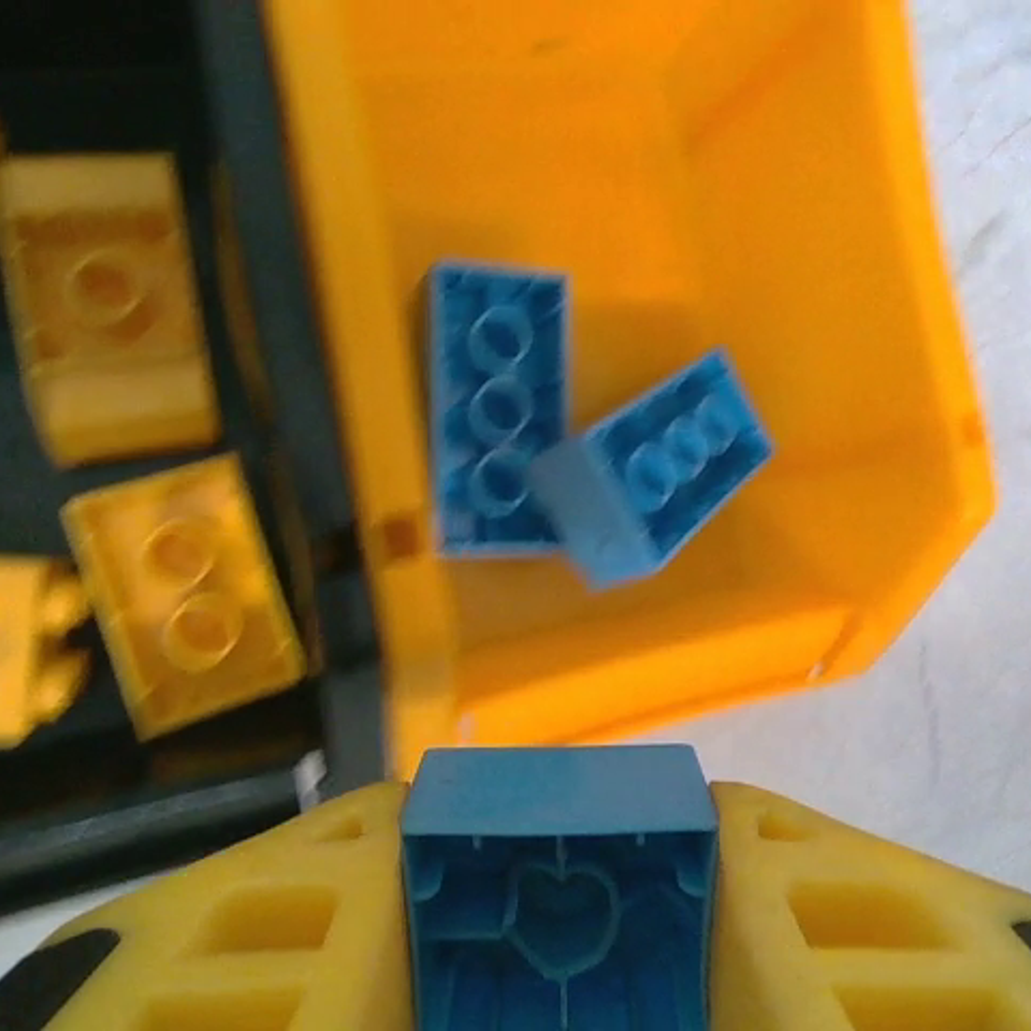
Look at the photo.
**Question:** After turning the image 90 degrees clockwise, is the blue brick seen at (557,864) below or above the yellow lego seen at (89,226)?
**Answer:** below

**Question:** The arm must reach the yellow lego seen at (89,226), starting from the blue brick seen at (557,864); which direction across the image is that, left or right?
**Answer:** left

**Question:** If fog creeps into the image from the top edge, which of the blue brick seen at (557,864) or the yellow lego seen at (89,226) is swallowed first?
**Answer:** the yellow lego

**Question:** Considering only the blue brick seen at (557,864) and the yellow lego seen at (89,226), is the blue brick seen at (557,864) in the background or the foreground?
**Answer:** the foreground

